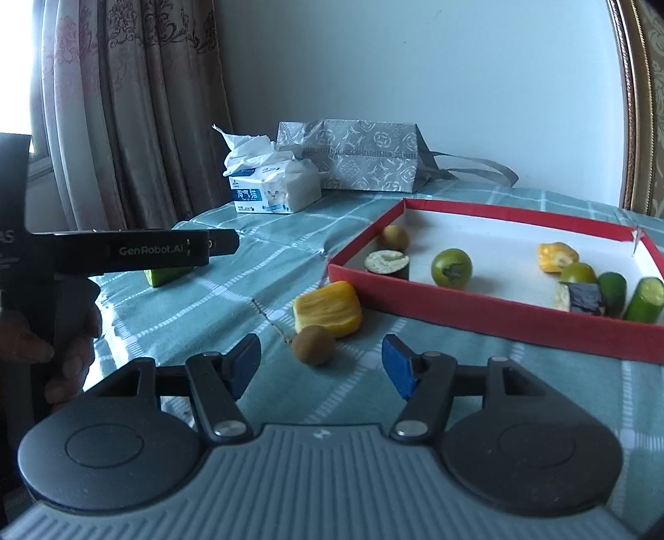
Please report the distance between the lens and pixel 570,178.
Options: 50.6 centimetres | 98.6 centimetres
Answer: 50.6 centimetres
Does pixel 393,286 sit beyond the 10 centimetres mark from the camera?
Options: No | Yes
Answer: Yes
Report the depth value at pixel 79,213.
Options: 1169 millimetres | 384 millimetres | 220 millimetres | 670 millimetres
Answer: 670 millimetres
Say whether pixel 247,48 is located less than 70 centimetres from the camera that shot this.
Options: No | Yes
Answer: No
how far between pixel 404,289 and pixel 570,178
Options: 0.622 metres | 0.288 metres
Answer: 0.622 metres
